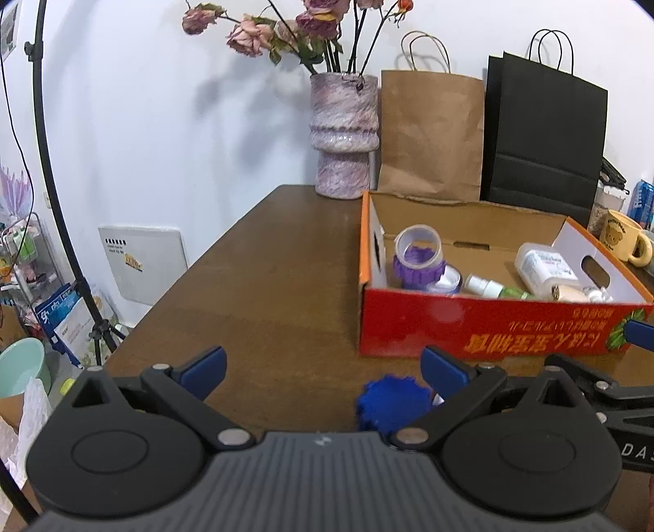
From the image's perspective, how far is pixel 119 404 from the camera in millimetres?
62

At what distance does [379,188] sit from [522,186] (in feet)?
0.971

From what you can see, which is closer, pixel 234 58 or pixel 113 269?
pixel 234 58

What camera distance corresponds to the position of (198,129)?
2.241 ft

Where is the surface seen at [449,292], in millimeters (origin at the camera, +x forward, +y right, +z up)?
(301, 130, -20)

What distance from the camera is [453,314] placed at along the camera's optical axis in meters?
0.209

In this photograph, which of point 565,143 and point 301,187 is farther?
point 301,187

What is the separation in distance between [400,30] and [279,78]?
291 mm

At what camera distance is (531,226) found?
389 millimetres

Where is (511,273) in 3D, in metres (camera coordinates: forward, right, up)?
(0.360, 0.254, -0.001)

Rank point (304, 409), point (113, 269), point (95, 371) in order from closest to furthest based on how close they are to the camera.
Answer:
point (95, 371)
point (304, 409)
point (113, 269)

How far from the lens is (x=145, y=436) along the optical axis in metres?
0.052

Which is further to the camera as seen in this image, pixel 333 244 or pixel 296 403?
pixel 333 244

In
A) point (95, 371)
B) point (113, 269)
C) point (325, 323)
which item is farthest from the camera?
point (113, 269)

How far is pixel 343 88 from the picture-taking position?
462 mm

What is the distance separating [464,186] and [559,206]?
215mm

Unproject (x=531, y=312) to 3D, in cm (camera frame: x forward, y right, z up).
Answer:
(19.9, 16.2, -3.1)

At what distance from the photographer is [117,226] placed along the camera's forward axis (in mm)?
902

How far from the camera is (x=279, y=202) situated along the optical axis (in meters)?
0.573

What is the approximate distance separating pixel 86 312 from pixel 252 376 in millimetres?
1281

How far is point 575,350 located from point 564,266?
0.391 feet

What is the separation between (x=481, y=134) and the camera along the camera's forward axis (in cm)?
50.2

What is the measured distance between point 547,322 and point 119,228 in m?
1.169
